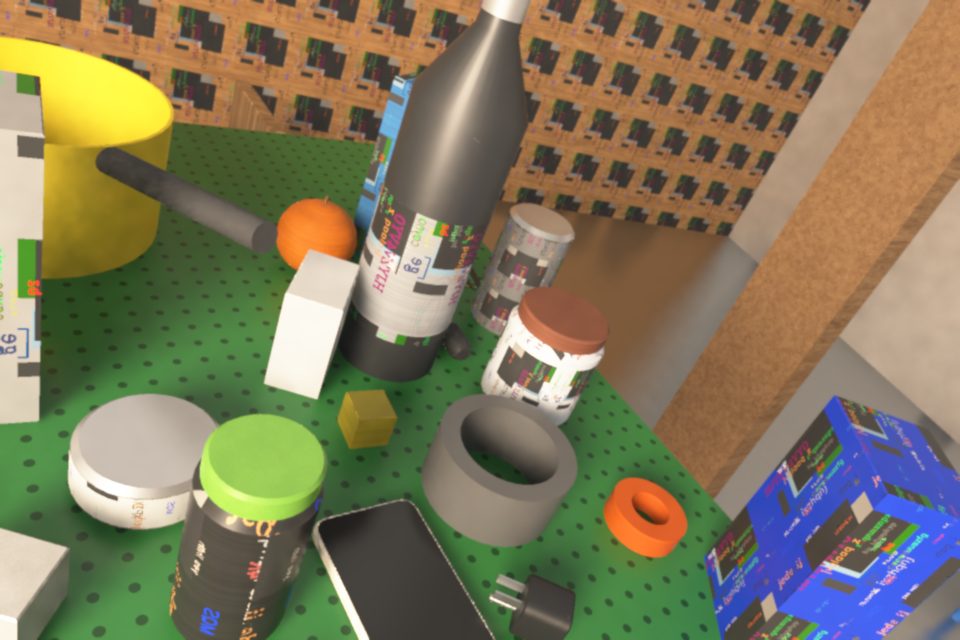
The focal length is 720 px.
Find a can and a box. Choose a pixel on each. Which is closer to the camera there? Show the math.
Can: at (521, 262), depth ≈ 67.0 cm
Box: at (311, 323), depth ≈ 51.7 cm
Compare the depths: 51.7 < 67.0
Closer to the camera: box
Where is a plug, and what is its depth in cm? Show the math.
Location: (537, 608)
Opposite edges: (495, 592), (571, 625)
Size in the image = √((571 − 495)² + (625 − 592)²) = 83 px
Real size ≈ 4.9 cm
Depth = focal length × real size ÷ size in the image = 720 × 4.9 ÷ 83 = 42.5 cm
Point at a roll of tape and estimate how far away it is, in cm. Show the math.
Location: (638, 529)
Opposite edges: (611, 495), (679, 540)
Size in the image = √((679 − 611)² + (540 − 495)²) = 82 px
Real size ≈ 5.9 cm
Depth = focal length × real size ÷ size in the image = 720 × 5.9 ÷ 82 = 51.8 cm
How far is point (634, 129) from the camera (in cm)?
333.7
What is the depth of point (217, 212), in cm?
46.7
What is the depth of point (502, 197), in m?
3.32
